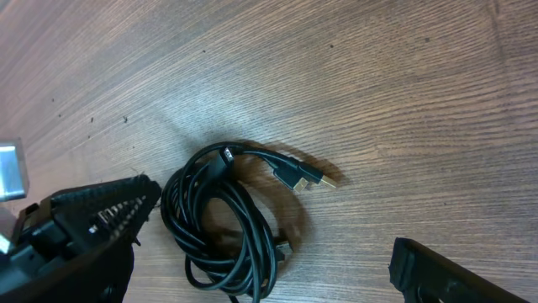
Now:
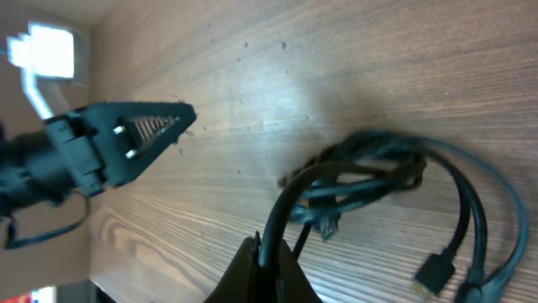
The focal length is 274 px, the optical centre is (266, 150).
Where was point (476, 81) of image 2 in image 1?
[288, 147]
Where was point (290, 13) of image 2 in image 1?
[124, 84]
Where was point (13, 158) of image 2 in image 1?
moved
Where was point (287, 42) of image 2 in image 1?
[128, 116]
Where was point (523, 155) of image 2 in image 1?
[337, 216]
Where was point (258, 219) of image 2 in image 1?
out of view
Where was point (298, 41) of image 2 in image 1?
[137, 114]
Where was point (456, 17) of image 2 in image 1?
[259, 86]
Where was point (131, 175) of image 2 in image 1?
moved
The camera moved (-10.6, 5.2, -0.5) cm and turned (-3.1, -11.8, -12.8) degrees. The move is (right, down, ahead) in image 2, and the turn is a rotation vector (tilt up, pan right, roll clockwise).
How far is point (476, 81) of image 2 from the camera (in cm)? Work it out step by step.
Same point in image 1: (288, 147)
Lens distortion: small
Corrected for the turn = (288, 147) rotated by (3.1, 11.8, 12.8) degrees = (348, 143)
Parallax in x = 348 - 476 = -128 px
Pixels from centre = 348 - 266 = 82 px
Depth = (focal length × move right - pixels from centre × move ahead) / parallax = (274 × (-10.6) - 82 × (-0.5)) / (-128) = (-2904.4 - (-41)) / (-128) = -2863.4 / (-128) = 22.4 cm
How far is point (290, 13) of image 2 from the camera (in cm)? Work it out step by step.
Same point in image 1: (124, 84)
Lens distortion: small
Corrected for the turn = (124, 84) rotated by (3.1, 11.8, 12.8) degrees = (206, 51)
Parallax in x = 206 - 290 = -84 px
Pixels from centre = 206 - 266 = -60 px
Depth = (focal length × move right - pixels from centre × move ahead) / parallax = (274 × (-10.6) - (-60) × (-0.5)) / (-84) = (-2904.4 - 30) / (-84) = -2934.4 / (-84) = 34.9 cm
